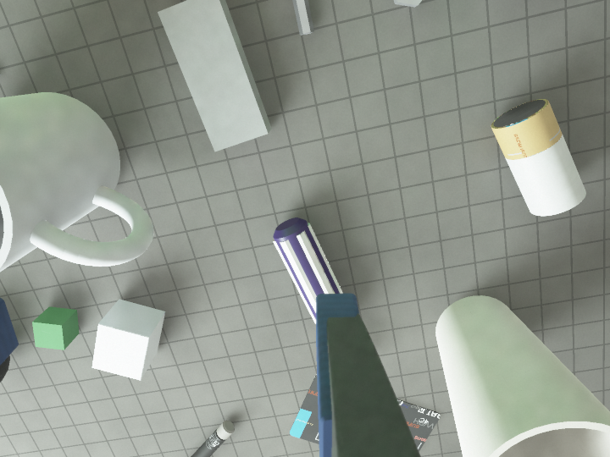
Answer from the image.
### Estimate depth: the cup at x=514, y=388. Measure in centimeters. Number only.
18

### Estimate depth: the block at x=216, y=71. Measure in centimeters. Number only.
21

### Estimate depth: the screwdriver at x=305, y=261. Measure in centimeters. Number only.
24

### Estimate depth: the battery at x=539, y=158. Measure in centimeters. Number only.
21

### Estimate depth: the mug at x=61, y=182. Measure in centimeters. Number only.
19

